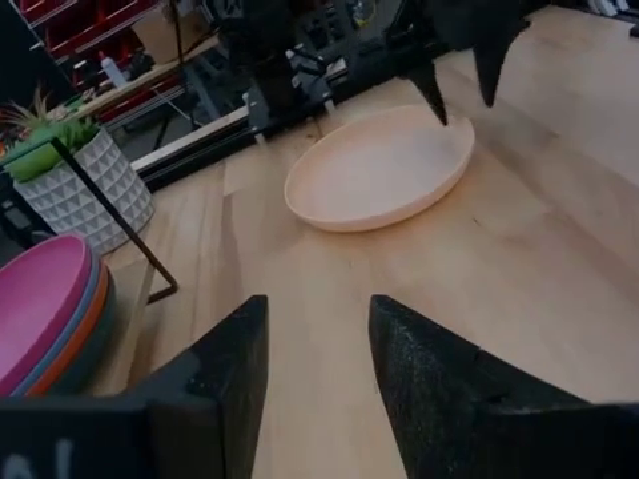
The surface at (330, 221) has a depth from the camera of 36.8 centimeters.
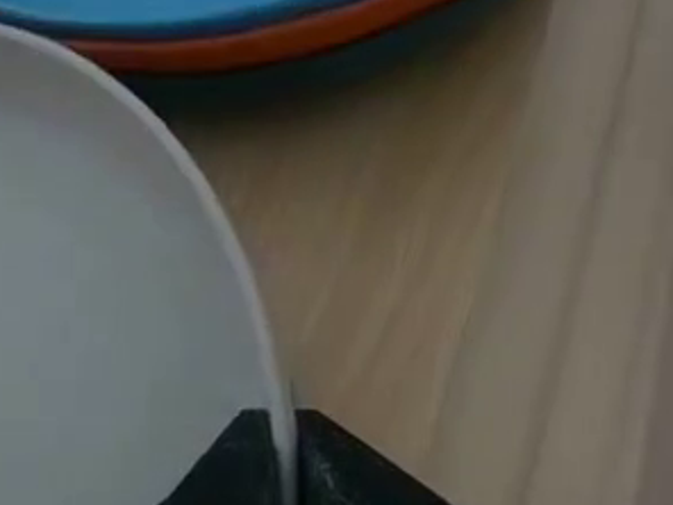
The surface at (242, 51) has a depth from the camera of 18.4 centimeters.
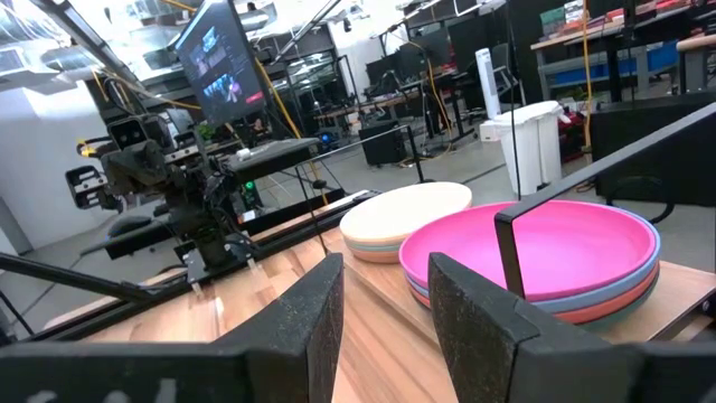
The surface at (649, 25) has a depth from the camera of 262.1 centimeters.
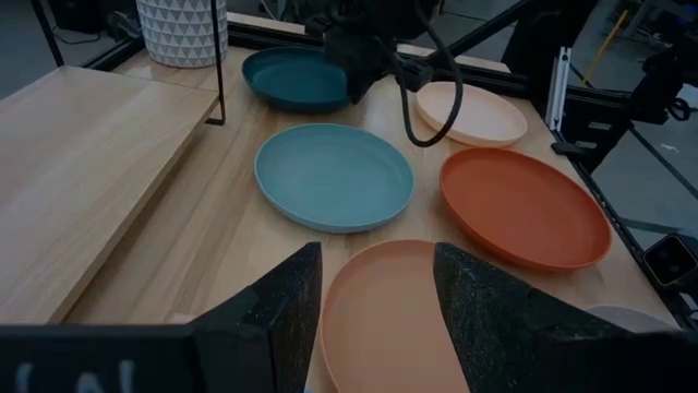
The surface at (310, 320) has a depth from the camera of 8.8 centimeters.
